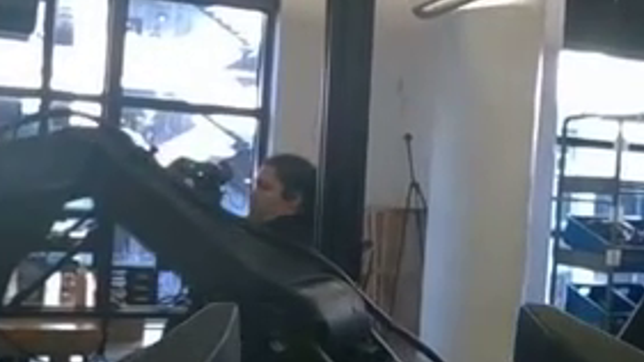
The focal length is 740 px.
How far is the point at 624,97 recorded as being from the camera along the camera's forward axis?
5.067 metres

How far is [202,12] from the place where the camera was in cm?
466.3

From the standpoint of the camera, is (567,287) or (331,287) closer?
(331,287)

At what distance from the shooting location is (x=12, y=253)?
50.6cm

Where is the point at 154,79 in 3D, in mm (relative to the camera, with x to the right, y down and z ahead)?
(-1026, -624, 4568)

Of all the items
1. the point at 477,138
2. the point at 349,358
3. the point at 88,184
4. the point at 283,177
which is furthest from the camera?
the point at 477,138

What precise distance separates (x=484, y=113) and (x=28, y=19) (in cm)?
272.0

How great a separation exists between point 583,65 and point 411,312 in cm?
204.2

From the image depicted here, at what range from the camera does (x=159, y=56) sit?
15.036ft

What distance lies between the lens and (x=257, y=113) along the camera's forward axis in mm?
4720

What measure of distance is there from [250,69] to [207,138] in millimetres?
518

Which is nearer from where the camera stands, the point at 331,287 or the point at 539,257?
the point at 331,287

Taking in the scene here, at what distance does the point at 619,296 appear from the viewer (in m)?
4.374

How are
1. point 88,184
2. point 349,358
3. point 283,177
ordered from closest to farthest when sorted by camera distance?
point 349,358 < point 88,184 < point 283,177

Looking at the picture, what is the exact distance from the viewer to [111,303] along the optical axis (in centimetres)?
204.6

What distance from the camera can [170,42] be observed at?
4604 mm

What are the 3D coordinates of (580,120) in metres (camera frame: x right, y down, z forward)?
(1.702, -0.398, 4.873)

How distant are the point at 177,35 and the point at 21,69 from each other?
94.1 centimetres

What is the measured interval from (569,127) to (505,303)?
1296 mm

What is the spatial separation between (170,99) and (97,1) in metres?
0.714

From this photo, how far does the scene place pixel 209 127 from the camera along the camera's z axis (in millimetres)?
4646

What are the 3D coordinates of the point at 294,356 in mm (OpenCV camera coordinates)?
(-14, 90, 380)

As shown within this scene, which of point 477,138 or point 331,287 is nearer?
point 331,287
